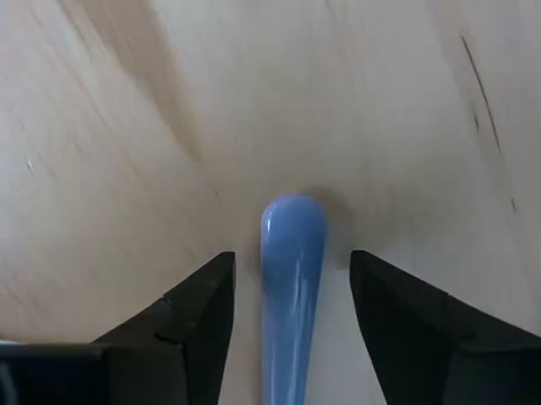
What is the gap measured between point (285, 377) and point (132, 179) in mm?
81

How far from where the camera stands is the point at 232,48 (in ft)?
0.313

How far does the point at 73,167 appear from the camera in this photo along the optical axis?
104 millimetres

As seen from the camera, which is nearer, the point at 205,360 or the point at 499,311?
the point at 205,360

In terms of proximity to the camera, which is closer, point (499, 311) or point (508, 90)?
point (508, 90)

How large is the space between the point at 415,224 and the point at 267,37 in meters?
0.068

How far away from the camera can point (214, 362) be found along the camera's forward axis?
3.06 inches

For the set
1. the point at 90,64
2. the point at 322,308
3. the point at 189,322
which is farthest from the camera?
the point at 322,308

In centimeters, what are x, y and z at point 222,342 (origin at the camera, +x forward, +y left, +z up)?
(8.5, 1.1, -3.3)

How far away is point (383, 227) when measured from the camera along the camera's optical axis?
11.1 cm

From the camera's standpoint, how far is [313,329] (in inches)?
4.77

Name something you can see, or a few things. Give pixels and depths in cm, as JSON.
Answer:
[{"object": "lilac-blue silverware handle", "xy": [292, 235], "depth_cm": 10.6}]

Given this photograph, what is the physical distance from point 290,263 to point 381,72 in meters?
0.059

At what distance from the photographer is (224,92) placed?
0.324ft

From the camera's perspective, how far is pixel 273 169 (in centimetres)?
10.5

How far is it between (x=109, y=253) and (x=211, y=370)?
2.25 inches

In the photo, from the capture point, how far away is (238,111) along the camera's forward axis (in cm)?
10.0

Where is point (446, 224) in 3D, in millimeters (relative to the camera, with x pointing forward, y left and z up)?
(111, -53, -7)
